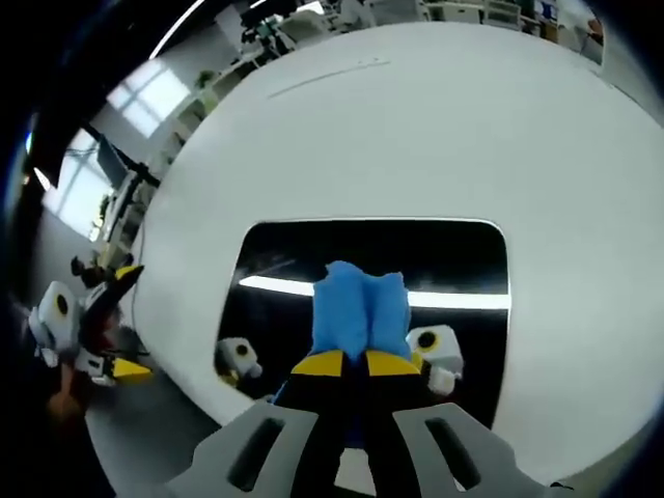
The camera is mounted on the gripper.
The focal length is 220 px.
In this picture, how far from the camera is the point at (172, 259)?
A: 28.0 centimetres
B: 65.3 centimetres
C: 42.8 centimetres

A

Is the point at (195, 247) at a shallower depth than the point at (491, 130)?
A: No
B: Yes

A

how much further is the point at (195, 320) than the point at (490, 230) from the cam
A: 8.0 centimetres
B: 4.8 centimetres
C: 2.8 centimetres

A

